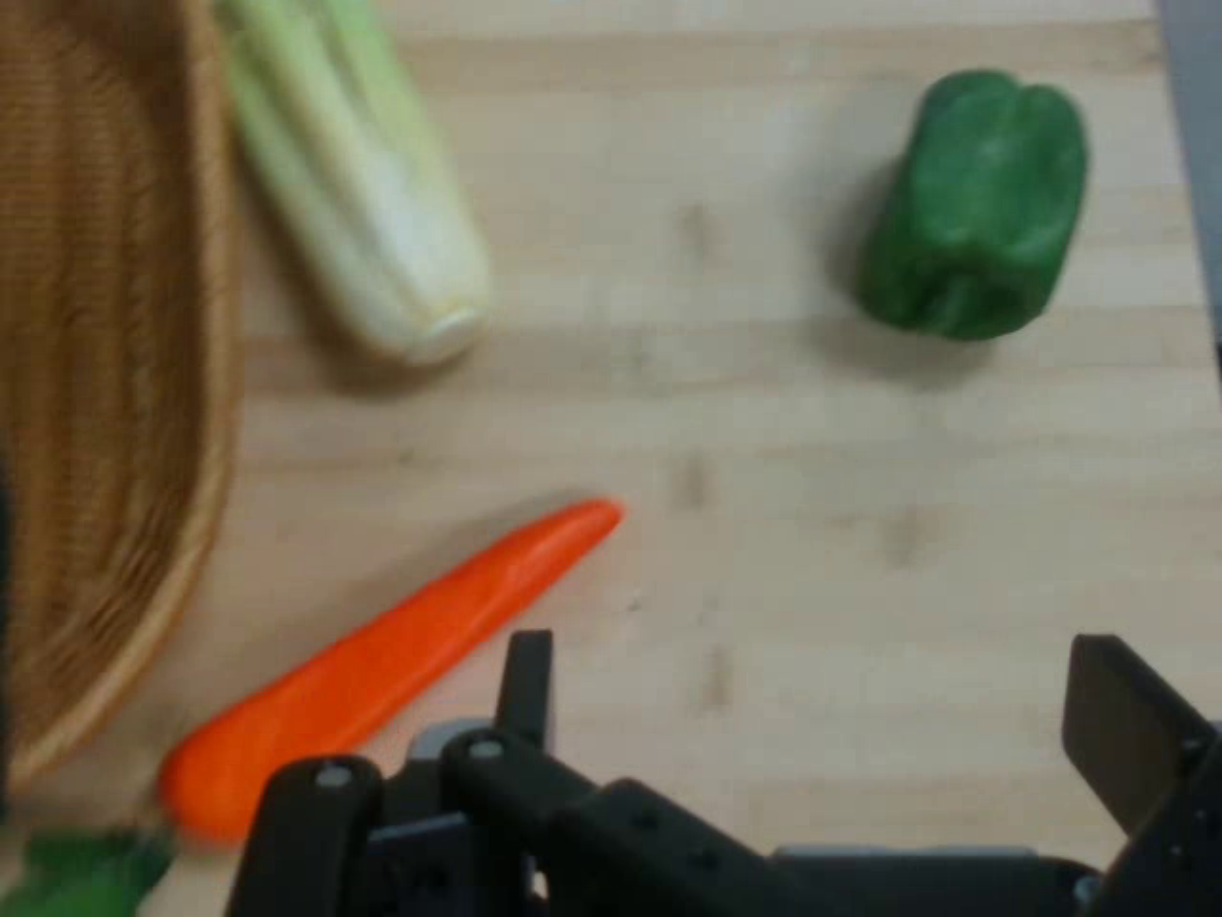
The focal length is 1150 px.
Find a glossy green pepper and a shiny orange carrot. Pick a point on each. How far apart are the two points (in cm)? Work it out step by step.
Glossy green pepper: pixel (972, 199), depth ≈ 37.3 cm
Shiny orange carrot: pixel (401, 660), depth ≈ 36.9 cm
Offset across the image ≈ 23.5 cm
Depth offset = 37.3 - 36.9 = 0.4 cm
Distance = √(offset across the image² + depth offset²) = √(23.5² + 0.4²) = 23.5 cm
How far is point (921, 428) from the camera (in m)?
0.42
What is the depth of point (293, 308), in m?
0.42
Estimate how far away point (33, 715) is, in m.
0.33
